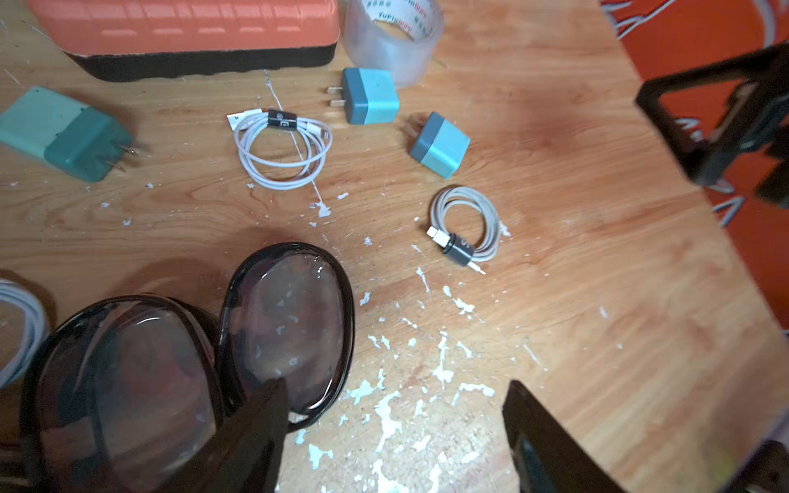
Sideways adjustment for the orange tool case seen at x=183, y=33? No need to be exact. Answer: About 6 inches to the left, I think.
Which horizontal and vertical shift centers the end effector on the mid plug? No need to be exact. Answer: I'd say 1 inch to the right and 2 inches up.
Gripper frame: the orange tool case's up/down offset from the tool axis? No need to be exact. Answer: Approximately 5 inches up.
remaining gripper advance to the orange tool case? No need to be exact. Answer: I'd say 7 inches.
how far is the mid plug in front of gripper along the direction its pointing
No need to be exact. Answer: Something like 8 inches.
